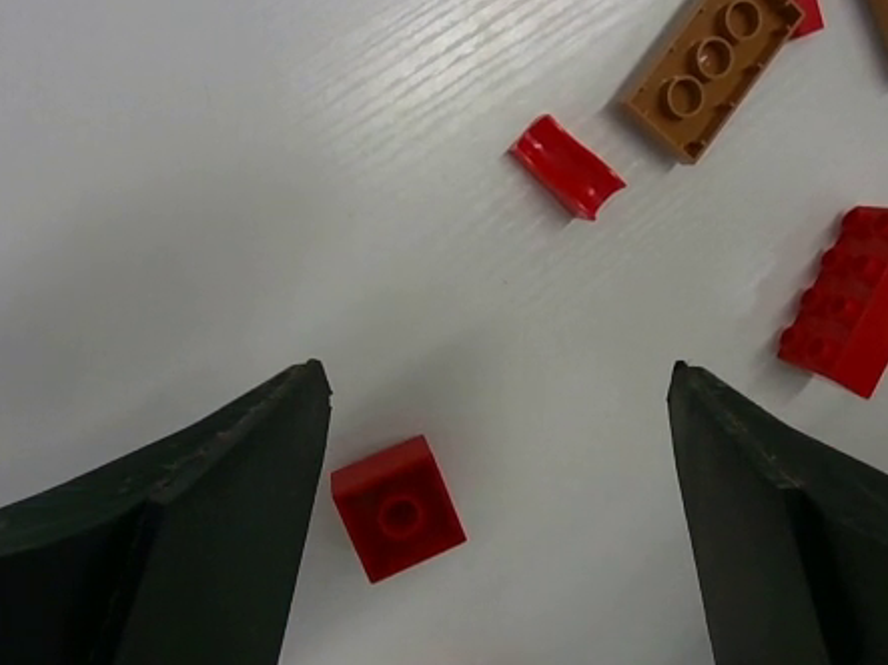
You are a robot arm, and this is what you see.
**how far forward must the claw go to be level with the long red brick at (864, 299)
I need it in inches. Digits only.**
3

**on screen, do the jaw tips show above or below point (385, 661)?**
above

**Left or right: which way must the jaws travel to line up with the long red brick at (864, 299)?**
right

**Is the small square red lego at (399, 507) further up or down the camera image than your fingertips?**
down

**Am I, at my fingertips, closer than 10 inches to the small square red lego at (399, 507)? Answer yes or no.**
yes

